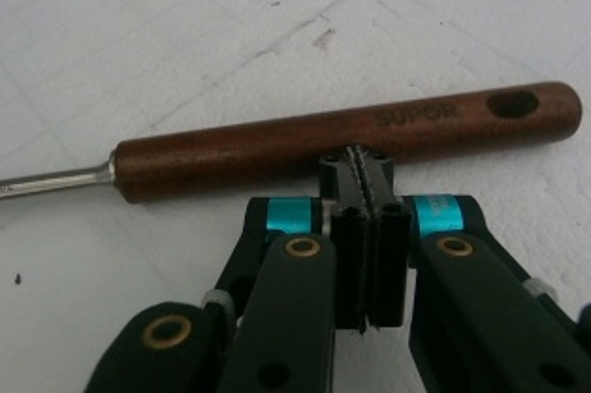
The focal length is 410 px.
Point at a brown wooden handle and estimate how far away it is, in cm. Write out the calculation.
Pixel: (450, 125)
Edge pixels: (116, 174), (581, 105)
Span in the image = sqrt((581 - 116)**2 + (174 - 105)**2) = 470 px
Physical span ~ 12.8 cm
Depth = focal length * physical span / span in the image = 410 * 12.8 / 470 = 11.2 cm
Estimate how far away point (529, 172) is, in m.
0.12
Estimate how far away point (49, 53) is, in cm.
13.9
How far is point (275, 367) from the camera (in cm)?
4.6
